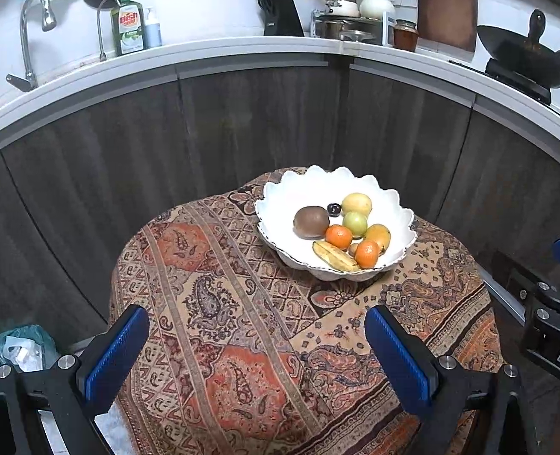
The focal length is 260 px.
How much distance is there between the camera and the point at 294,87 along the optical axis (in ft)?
1.941

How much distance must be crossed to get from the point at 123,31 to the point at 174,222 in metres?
0.709

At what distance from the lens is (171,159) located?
20.78 inches

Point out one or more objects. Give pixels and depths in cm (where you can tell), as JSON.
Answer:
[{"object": "patterned cloth", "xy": [260, 348], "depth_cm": 31.6}, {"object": "teal bag", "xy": [16, 352]}, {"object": "yellow fruit", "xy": [356, 203], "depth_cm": 48.2}, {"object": "dark plum", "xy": [334, 210], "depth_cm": 50.9}, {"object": "banana", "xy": [335, 257], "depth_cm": 40.7}, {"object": "green fruit", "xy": [355, 224], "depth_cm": 45.3}]

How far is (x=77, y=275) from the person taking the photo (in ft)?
1.698

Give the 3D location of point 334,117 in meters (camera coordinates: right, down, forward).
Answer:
(0.167, -0.326, 0.724)

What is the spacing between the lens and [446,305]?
0.364m

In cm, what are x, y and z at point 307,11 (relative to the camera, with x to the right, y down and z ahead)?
(15.8, -101.4, 92.8)

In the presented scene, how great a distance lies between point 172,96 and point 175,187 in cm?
21.1

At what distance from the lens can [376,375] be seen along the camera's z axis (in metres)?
0.285

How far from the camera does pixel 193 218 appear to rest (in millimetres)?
516

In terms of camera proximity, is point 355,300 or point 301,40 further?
point 301,40

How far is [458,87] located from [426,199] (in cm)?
28.3

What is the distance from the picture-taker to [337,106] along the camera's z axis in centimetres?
70.1

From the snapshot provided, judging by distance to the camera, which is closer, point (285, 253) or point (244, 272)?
point (285, 253)

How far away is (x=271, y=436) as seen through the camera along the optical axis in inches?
8.87

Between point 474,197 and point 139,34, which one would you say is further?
point 139,34

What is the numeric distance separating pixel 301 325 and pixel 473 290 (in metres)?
0.332
